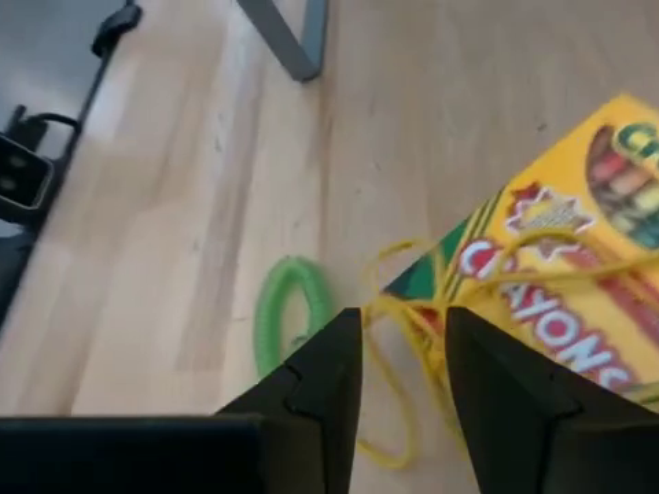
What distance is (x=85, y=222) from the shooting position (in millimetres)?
308

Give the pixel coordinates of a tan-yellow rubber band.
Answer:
(426,360)

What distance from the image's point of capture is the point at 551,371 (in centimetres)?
6.8

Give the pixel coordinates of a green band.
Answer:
(284, 314)

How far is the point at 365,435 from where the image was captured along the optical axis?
14.9cm

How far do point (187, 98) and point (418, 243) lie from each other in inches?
8.79

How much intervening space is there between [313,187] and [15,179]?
236mm

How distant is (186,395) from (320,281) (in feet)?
0.26

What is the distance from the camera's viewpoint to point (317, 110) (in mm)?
239

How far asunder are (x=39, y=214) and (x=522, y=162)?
1.073ft

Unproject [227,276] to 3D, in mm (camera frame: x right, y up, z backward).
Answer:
(-49, -14, -218)

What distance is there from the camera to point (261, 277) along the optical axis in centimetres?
20.6

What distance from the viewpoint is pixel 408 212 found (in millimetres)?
181

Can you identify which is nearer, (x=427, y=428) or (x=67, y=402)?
(x=427, y=428)

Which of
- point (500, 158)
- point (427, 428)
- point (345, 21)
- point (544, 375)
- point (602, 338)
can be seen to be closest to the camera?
point (544, 375)

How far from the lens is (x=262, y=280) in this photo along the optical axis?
204 millimetres

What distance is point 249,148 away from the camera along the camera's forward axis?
0.25m

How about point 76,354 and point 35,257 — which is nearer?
point 76,354

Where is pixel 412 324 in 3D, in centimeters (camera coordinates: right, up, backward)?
(2.5, -2.4, -13.3)
